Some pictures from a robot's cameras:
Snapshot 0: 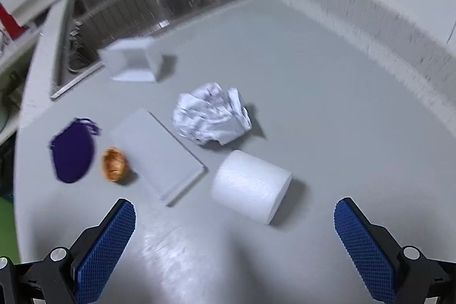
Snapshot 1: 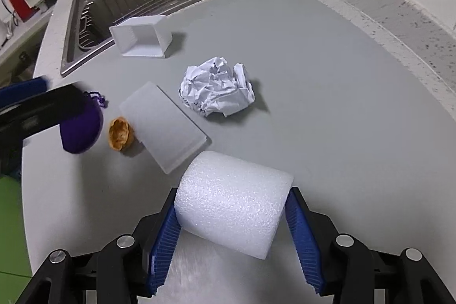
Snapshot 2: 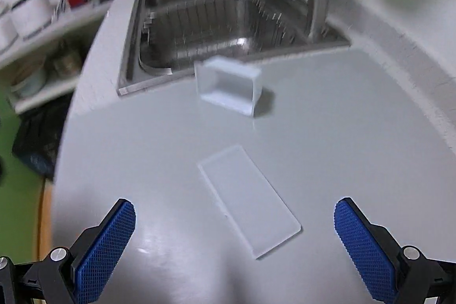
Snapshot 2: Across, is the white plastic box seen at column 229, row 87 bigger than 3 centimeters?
Yes.
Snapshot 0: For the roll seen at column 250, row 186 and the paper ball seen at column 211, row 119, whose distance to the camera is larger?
The paper ball.
